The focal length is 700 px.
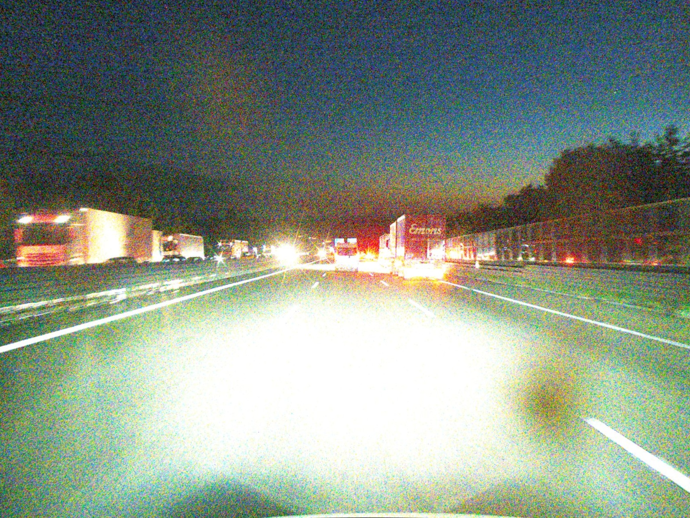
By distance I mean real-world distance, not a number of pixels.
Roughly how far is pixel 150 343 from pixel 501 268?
36014 millimetres

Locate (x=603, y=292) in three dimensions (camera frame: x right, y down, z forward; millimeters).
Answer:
(10286, 1289, 27434)

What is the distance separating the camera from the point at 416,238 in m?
42.1

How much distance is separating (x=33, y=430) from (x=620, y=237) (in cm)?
2729

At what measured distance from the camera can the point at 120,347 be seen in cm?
1145

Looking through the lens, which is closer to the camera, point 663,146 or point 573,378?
point 573,378

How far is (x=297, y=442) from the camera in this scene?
5.80m

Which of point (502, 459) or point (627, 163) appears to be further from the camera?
point (627, 163)

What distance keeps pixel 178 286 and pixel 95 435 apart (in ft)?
79.8

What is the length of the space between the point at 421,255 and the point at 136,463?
123 feet

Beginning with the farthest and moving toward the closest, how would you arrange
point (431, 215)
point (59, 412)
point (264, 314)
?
point (431, 215), point (264, 314), point (59, 412)

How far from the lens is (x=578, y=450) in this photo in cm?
557

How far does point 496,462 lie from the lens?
529cm

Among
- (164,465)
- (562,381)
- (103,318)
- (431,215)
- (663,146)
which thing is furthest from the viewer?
(663,146)

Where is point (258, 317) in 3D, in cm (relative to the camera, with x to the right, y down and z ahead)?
(-209, 137, 1705)

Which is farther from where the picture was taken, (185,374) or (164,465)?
(185,374)

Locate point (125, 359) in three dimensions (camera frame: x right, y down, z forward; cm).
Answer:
(-317, 139, 1017)

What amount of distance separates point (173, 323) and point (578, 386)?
31.7 ft

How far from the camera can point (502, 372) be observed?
926 cm

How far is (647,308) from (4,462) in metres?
20.3

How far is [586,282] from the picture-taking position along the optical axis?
93.6ft

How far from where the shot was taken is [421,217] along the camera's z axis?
138ft

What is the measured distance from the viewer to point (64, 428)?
6.23 m
